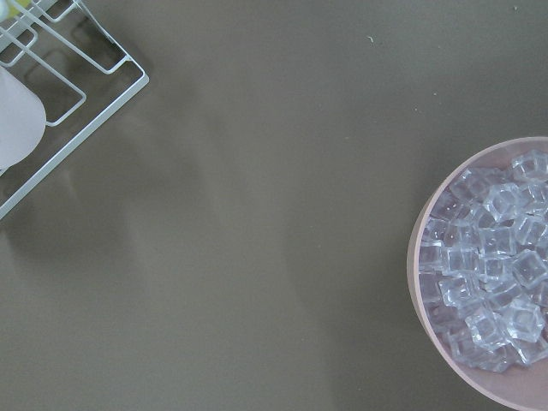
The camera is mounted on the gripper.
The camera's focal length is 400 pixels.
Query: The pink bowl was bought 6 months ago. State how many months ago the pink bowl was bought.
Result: 6 months
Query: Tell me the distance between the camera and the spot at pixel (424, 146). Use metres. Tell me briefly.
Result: Roughly 0.390 metres from the viewpoint.
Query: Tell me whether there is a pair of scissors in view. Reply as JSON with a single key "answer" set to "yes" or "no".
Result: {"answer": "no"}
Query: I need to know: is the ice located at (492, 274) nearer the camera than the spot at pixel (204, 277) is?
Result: yes
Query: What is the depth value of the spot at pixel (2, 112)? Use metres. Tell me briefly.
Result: Estimated at 0.273 metres.
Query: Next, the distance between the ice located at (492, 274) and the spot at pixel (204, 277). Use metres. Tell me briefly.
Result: roughly 0.248 metres
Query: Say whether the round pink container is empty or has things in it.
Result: has things in it
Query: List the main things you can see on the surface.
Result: white wire rack, pale rounded object, pink bowl, clear cubes
